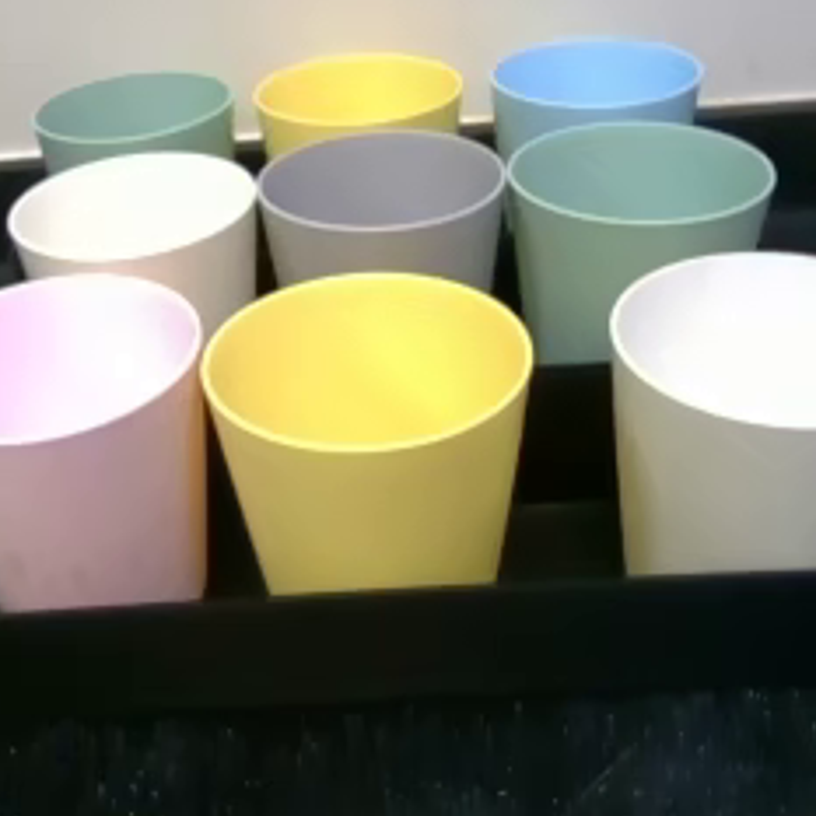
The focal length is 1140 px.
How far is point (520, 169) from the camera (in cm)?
41.1
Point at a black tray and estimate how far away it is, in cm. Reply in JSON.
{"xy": [558, 632], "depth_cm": 29.9}
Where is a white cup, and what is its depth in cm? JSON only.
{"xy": [793, 362], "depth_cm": 32.9}
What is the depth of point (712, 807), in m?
0.286
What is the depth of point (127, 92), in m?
0.500
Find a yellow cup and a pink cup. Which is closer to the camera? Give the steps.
Yellow cup: pixel (372, 362), depth ≈ 34.8 cm
Pink cup: pixel (92, 527), depth ≈ 29.1 cm
Depths: 29.1 < 34.8
Closer to the camera: pink cup
